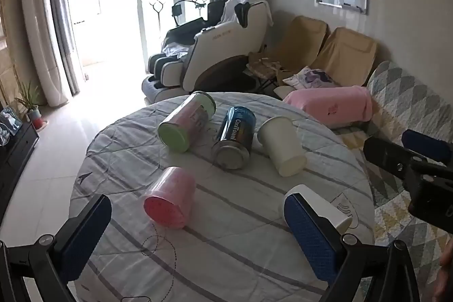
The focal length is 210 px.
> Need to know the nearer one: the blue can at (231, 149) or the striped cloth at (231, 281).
The striped cloth.
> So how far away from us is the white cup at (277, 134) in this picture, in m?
Around 0.329 m.
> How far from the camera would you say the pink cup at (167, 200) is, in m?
Around 0.231 m.
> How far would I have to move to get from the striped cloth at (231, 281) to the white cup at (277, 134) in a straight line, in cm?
Around 23.5 cm.
